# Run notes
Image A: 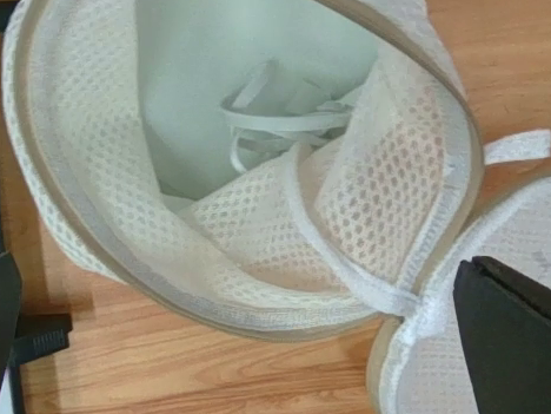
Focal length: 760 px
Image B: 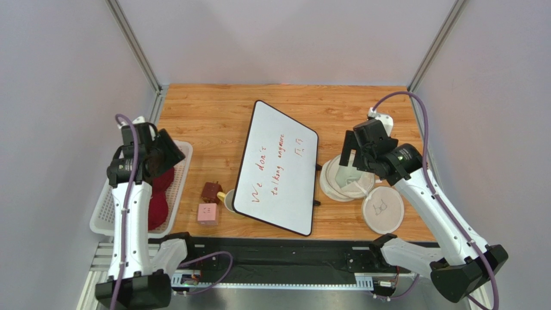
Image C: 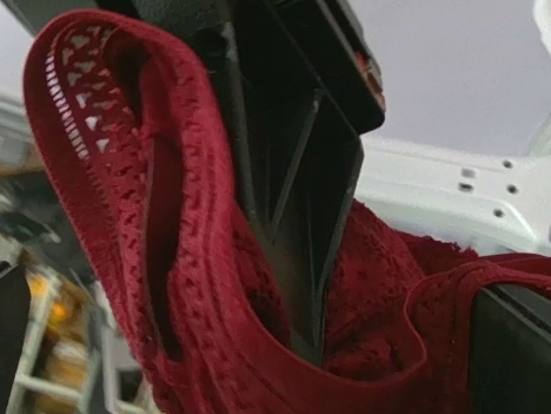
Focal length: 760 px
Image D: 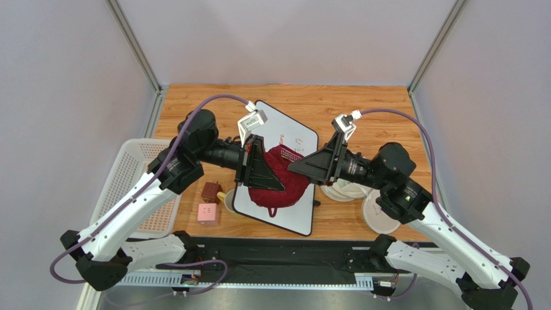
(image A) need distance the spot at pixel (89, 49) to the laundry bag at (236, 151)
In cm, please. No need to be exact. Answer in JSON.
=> {"value_cm": 9}
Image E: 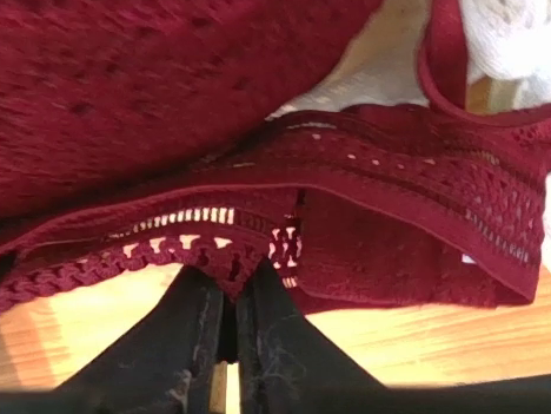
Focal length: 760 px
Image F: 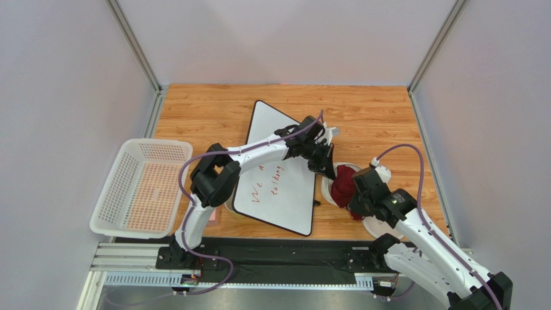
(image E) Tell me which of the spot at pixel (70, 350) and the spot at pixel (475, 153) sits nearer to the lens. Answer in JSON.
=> {"value": "spot at pixel (475, 153)"}
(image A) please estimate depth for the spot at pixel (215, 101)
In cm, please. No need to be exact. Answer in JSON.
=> {"value_cm": 35}
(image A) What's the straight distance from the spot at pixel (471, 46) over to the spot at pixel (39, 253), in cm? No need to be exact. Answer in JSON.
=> {"value_cm": 22}
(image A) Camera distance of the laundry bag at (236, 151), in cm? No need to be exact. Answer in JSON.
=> {"value_cm": 34}
